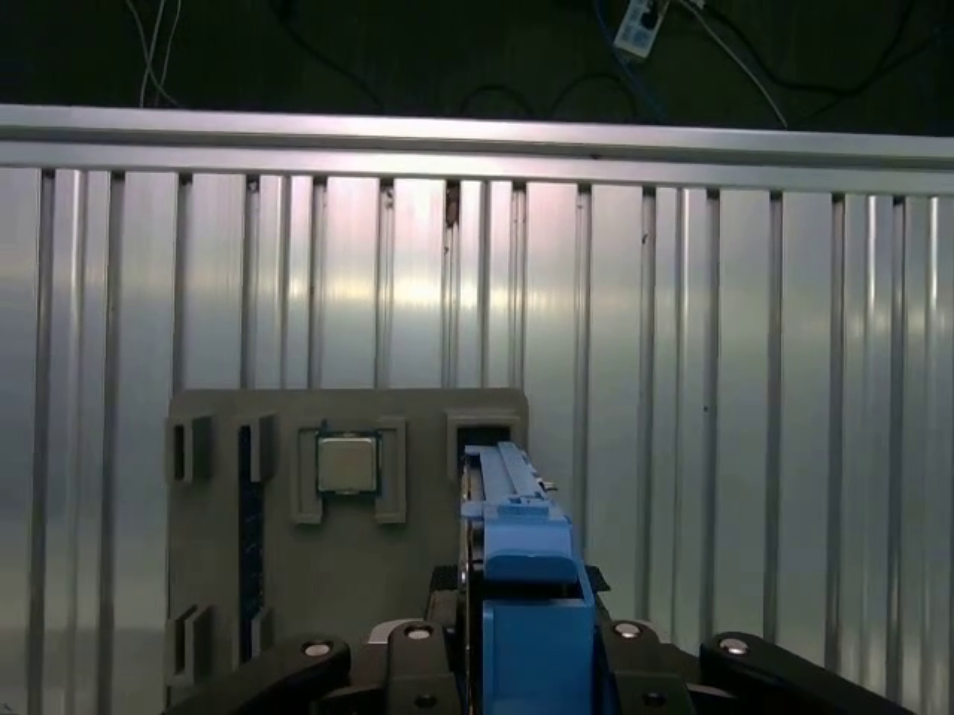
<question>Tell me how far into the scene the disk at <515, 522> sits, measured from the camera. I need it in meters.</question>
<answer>Around 0.132 m.</answer>
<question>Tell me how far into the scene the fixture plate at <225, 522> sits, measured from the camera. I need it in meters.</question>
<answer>Around 0.340 m.</answer>
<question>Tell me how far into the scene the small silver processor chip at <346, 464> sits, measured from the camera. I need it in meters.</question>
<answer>Around 0.332 m.</answer>
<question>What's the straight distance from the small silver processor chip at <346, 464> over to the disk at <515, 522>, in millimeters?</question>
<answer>About 216 mm.</answer>
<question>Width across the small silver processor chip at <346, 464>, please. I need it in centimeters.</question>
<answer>3.3 cm wide.</answer>
